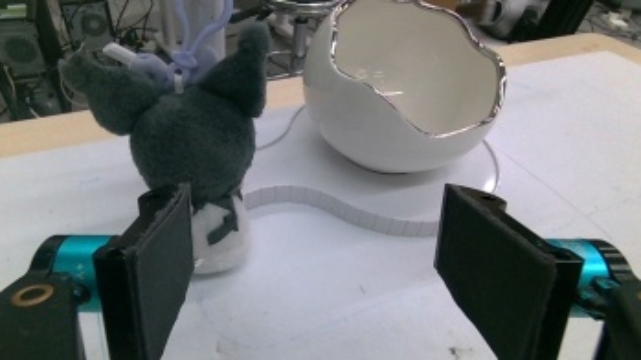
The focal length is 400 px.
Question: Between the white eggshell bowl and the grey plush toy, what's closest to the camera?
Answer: grey plush toy

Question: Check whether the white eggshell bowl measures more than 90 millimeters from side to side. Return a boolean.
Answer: True

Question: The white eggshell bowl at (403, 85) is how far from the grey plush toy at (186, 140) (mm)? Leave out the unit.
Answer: 205

